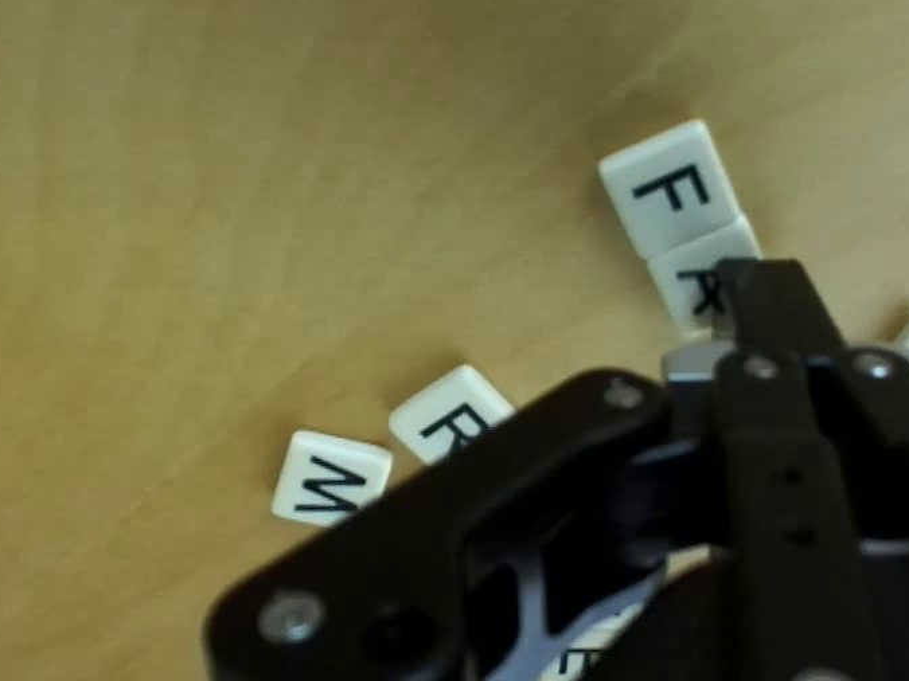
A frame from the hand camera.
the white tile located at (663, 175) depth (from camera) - 158 mm
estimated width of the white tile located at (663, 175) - 18 mm
